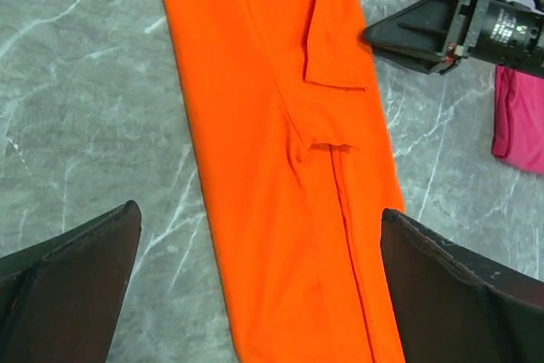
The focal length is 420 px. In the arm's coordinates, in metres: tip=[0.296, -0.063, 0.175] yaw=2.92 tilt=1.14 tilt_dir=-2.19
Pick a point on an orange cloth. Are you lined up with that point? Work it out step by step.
Orange cloth: pixel (292, 144)
Where the gripper would land if lowered straight down: (105, 213)
Gap right in the image: about 0.145 m
Gap up in the image: about 0.059 m
Image right, in the arm's axes = (cos(yaw), sin(yaw)) = (cos(2.92), sin(2.92)) = (-0.976, 0.220)
Image up, in the arm's axes = (-sin(yaw), cos(yaw)) = (-0.220, -0.976)
Move = gap right * image right + gap up * image up = 0.145 * (-0.976, 0.220) + 0.059 * (-0.220, -0.976) = (-0.154, -0.026) m
Goal = tip + move = (0.296, -0.063) + (-0.154, -0.026) = (0.142, -0.089) m
Length of the move = sqrt((-0.154)^2 + (-0.026)^2) = 0.156 m
Lined up (within 0.02 m)? 0.156 >= 0.02, so no
